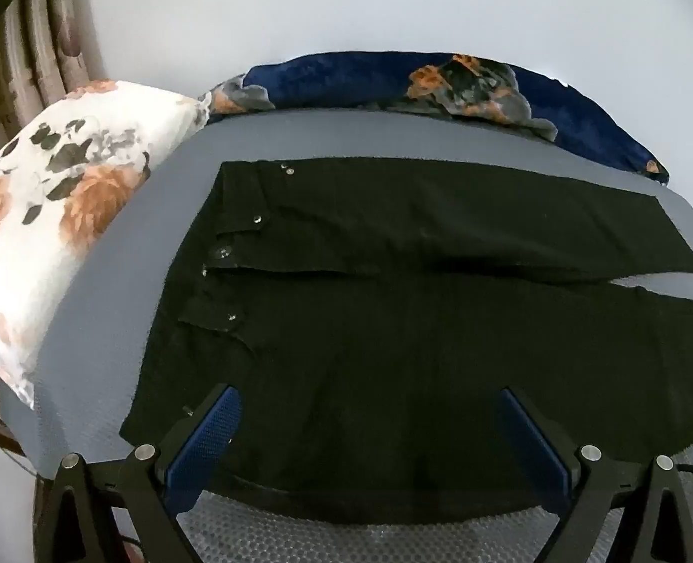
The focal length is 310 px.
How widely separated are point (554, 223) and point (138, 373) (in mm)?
465

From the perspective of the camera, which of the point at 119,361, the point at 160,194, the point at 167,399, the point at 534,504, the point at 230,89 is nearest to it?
the point at 534,504

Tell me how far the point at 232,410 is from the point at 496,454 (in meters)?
0.172

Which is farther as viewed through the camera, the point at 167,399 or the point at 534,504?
the point at 167,399

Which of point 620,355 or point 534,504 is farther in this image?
point 620,355

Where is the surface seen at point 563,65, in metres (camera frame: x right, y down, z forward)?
(0.413, -0.436, 0.377)

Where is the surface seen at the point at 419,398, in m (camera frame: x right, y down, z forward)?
(0.050, 0.080, 0.196)

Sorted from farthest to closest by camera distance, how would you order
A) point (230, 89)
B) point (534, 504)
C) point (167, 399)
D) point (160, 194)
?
point (230, 89) → point (160, 194) → point (167, 399) → point (534, 504)

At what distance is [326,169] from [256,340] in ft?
0.767

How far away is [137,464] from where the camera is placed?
5.8 cm

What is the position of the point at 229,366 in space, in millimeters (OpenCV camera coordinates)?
(-88, 62, 213)

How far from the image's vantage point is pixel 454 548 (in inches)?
5.04

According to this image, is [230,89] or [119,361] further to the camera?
[230,89]

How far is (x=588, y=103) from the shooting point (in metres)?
0.381

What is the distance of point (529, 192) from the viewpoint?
339 mm

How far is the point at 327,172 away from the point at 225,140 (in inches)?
9.42

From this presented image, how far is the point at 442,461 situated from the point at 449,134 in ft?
1.499

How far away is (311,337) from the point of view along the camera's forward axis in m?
0.226

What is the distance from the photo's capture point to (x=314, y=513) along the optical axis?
15.2 centimetres

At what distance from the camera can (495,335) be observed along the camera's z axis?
221mm

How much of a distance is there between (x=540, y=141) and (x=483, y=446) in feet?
1.734

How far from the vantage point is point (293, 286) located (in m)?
0.254

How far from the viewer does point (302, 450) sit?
0.582 feet
